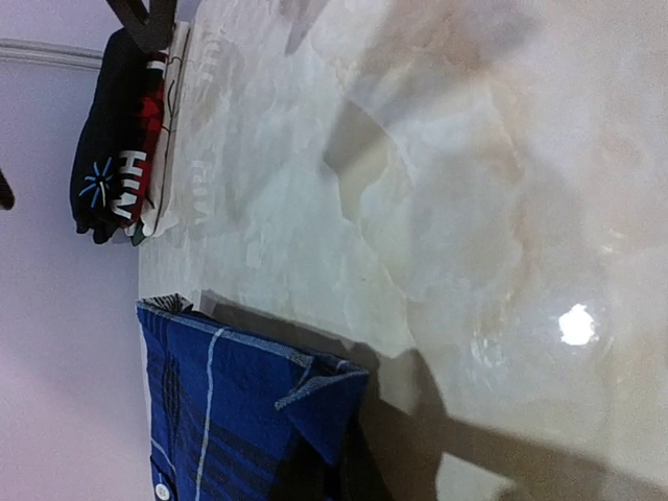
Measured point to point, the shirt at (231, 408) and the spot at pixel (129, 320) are 18.9 inches apart.
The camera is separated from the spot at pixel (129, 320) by 19.8 inches.
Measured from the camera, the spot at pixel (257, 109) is 7.1 inches away.
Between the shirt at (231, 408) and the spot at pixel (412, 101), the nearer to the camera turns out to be the spot at pixel (412, 101).
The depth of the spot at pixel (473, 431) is 2.9 inches.
